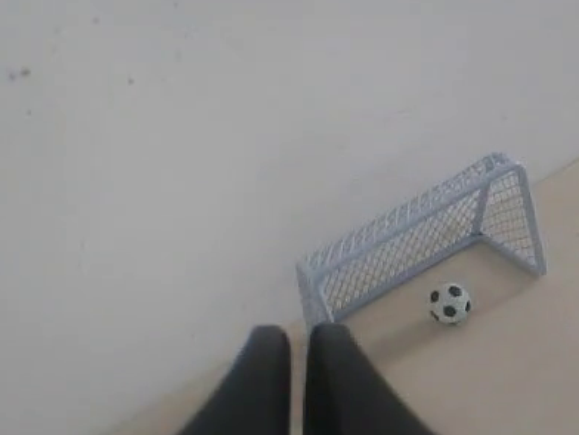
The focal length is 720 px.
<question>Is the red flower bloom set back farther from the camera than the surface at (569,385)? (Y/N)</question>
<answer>not visible</answer>
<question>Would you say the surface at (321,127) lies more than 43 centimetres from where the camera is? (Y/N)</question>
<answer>Y</answer>
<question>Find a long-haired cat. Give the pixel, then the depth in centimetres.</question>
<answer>not in view</answer>
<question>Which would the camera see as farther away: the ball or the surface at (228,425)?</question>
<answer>ball</answer>
